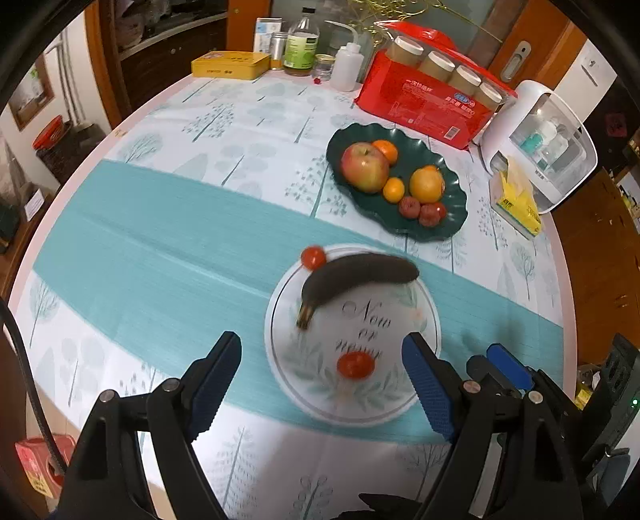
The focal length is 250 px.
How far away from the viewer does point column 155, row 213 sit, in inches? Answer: Looks like 10.3 in.
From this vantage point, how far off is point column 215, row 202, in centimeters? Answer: About 28.4 cm from the camera.
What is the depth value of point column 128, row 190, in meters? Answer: 0.266 m or so.
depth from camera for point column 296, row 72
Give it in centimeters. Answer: Depth: 46.7 cm.
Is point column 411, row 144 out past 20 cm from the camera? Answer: yes
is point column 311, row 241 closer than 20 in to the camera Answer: yes
